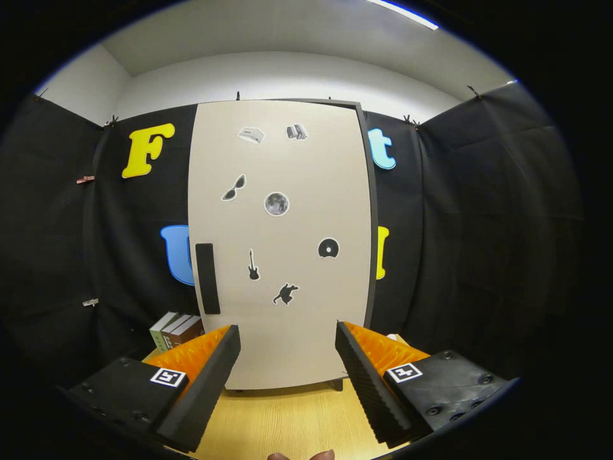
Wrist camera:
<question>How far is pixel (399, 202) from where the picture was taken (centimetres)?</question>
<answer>113.0cm.</answer>
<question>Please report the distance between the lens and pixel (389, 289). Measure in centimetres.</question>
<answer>116.0cm.</answer>
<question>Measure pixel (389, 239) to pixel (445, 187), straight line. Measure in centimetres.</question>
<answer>49.6cm.</answer>
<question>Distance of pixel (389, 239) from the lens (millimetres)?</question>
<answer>1131mm.</answer>
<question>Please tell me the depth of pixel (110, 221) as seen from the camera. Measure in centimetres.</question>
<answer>64.8cm.</answer>
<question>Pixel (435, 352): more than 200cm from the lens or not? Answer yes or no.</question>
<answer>No.</answer>
